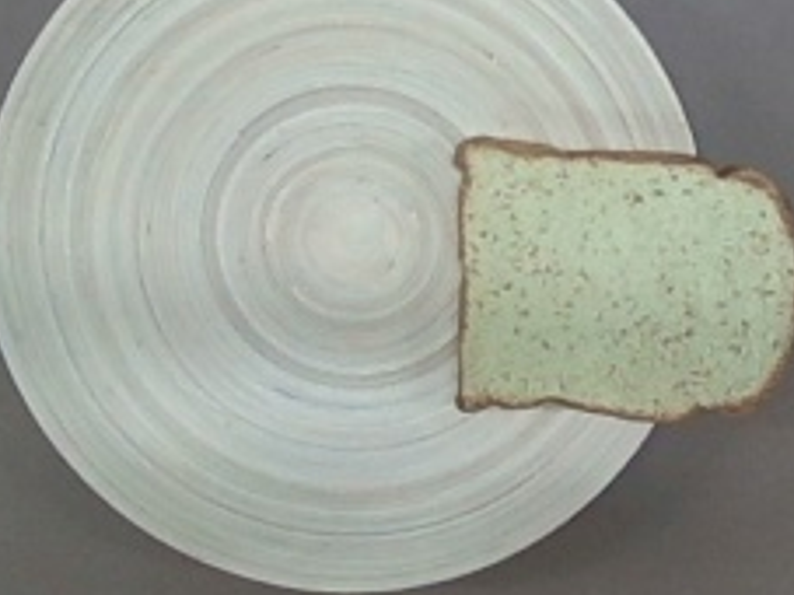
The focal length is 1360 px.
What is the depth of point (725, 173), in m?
0.535
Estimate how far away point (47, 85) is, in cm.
54.5
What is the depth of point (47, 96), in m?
0.546
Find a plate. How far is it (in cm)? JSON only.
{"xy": [222, 187], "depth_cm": 57.6}
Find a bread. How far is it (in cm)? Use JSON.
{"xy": [627, 278], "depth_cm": 54.7}
